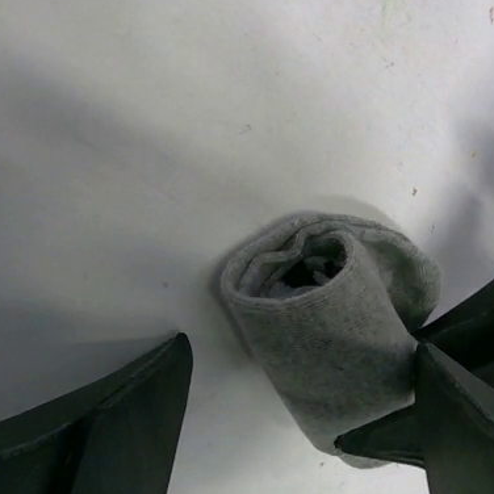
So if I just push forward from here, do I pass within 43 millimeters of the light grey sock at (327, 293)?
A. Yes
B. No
A
